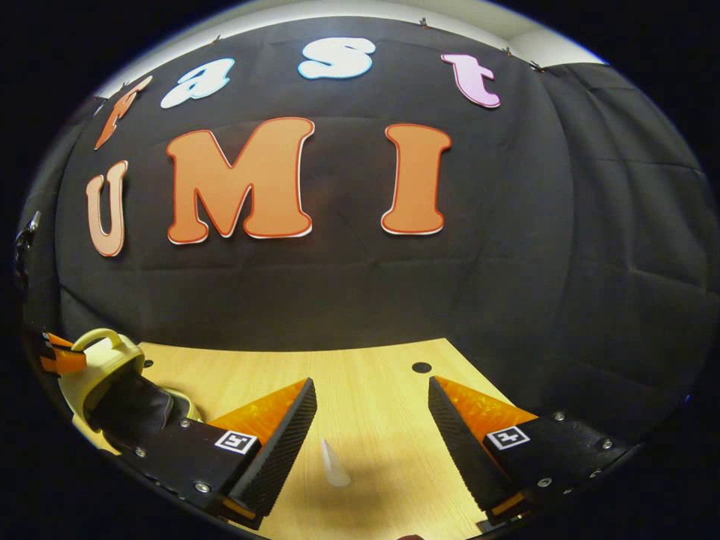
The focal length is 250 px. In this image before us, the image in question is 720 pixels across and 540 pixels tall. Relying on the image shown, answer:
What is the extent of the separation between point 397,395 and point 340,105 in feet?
2.46

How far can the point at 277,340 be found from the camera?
24.31 inches

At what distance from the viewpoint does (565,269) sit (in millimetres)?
504

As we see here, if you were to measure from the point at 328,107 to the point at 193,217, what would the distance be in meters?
0.42

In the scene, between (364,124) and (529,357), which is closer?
(364,124)

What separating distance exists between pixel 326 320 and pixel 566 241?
72.7 centimetres

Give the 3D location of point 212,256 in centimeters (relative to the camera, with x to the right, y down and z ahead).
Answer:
(-35.2, -4.0, 49.7)

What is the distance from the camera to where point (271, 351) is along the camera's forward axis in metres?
0.63

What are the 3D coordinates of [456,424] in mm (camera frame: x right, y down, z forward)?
(45, 82, 84)

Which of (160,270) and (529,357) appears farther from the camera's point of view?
(529,357)

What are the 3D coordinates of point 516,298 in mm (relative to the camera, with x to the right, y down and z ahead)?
(474, 96, 614)

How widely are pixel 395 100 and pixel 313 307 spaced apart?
0.62m

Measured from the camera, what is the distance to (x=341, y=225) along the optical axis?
20.79 inches

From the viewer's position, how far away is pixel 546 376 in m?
0.54

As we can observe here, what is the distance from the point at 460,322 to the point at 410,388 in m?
0.32

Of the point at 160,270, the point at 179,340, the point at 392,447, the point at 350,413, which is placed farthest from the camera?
the point at 179,340

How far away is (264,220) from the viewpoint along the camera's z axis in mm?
489

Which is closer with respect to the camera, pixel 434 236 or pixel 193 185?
pixel 193 185

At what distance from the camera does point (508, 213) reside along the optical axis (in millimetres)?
589

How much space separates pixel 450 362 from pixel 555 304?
37.8 cm

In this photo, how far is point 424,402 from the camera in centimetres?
43.1

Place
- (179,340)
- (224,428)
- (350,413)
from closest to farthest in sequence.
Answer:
1. (224,428)
2. (350,413)
3. (179,340)

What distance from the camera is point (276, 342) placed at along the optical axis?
61.9cm
